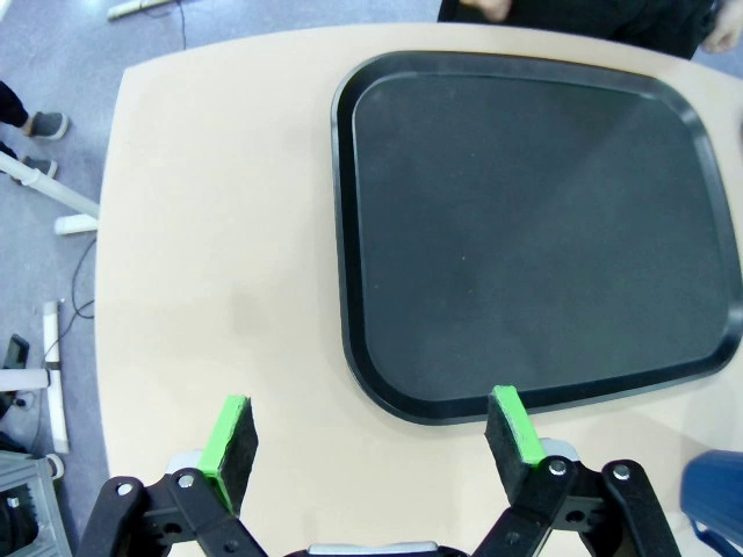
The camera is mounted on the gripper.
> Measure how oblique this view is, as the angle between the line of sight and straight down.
~9 degrees
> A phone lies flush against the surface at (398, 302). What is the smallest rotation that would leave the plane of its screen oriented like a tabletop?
~0 degrees
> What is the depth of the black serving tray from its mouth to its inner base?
~0.01 meters
